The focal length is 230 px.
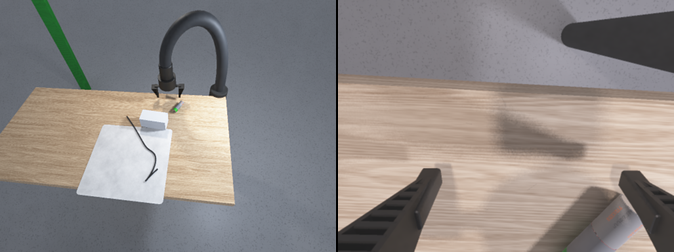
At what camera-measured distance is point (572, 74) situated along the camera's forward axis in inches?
38.09

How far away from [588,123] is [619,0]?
94.5 cm

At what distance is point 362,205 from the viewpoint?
0.513 ft

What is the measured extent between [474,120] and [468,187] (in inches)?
1.85

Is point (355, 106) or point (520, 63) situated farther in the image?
point (520, 63)

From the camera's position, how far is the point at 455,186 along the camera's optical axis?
151mm

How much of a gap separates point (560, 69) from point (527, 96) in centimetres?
88.5

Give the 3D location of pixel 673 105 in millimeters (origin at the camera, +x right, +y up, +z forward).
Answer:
(95, 12, 131)

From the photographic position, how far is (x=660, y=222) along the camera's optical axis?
0.308 ft

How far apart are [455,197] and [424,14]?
90.8 centimetres

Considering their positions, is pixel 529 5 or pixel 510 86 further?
pixel 529 5

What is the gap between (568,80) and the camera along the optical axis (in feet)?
3.208

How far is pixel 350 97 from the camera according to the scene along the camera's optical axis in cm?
12.8

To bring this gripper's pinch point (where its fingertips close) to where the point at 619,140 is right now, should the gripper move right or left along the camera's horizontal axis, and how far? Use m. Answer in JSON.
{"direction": "right", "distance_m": 0.056}

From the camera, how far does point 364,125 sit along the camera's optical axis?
0.134m

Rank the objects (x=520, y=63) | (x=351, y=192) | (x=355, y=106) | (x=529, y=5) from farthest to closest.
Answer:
(x=520, y=63), (x=529, y=5), (x=351, y=192), (x=355, y=106)

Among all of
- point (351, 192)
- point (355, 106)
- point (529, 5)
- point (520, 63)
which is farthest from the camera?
point (520, 63)

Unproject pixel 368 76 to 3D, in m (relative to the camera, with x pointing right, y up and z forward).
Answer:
(-0.088, 0.032, 0.146)

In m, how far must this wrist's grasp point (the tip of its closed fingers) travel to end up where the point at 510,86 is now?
0.056

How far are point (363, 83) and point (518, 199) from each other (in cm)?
11.8

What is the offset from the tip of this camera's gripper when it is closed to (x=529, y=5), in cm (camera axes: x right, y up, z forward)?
(7.5, 48.2, 74.2)

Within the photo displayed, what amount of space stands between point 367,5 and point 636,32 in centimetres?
92.9

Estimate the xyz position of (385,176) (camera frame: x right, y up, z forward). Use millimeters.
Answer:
(-77, -33, 148)

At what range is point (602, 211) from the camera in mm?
160

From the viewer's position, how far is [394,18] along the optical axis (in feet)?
2.897
